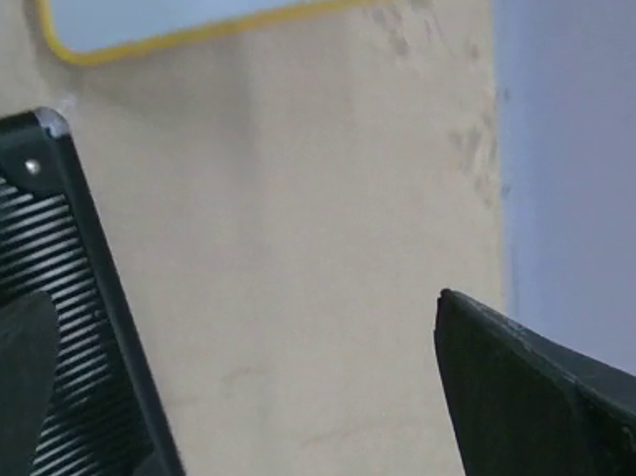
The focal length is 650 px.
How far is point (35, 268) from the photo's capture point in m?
0.27

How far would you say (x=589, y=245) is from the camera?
53.1 cm

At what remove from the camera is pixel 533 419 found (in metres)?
0.10

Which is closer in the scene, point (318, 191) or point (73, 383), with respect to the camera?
point (73, 383)

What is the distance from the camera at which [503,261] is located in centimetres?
56.3

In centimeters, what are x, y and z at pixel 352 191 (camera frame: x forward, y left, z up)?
(45.8, -2.3, 3.3)

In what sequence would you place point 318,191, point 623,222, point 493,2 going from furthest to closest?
1. point 493,2
2. point 623,222
3. point 318,191

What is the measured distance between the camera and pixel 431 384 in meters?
0.51

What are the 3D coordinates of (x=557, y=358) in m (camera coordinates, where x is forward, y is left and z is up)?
(0.106, -0.038, -0.019)

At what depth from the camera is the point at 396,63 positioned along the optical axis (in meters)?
0.48

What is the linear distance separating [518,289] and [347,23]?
27.5cm

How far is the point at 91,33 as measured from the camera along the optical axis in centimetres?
30.2

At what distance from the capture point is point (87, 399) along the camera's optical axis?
0.933 ft

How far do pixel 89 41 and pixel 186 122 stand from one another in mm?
86

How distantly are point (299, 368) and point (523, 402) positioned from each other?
1.117ft

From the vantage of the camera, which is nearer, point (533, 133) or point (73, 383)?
point (73, 383)

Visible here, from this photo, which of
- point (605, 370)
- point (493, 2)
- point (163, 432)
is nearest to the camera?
point (605, 370)

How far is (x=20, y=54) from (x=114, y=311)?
0.473 feet

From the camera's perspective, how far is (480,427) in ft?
0.39

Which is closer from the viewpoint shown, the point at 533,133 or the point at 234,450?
the point at 234,450

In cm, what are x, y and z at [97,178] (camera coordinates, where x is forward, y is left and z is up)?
(34.6, 12.2, 3.3)

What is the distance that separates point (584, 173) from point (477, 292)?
12.5cm

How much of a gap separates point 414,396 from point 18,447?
0.41 metres
